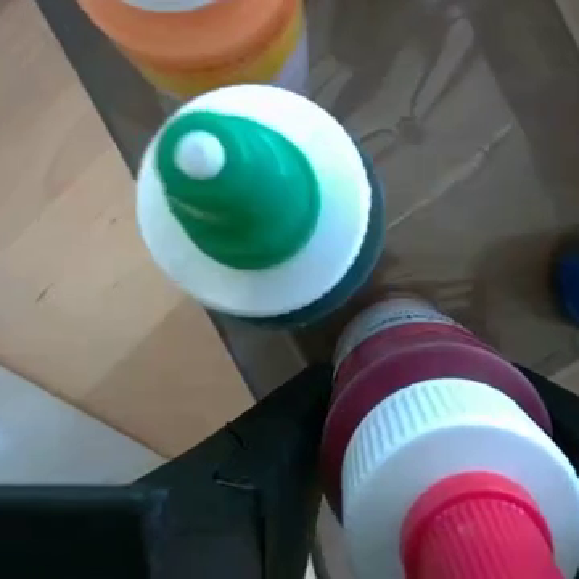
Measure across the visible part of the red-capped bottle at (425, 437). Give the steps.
Actual size ≈ 3.1 cm
Edges: (322, 437), (552, 437)
Size in the image = 552 - 322 = 230 px
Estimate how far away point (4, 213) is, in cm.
14.8
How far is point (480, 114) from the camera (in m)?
0.160
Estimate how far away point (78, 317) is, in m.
0.152
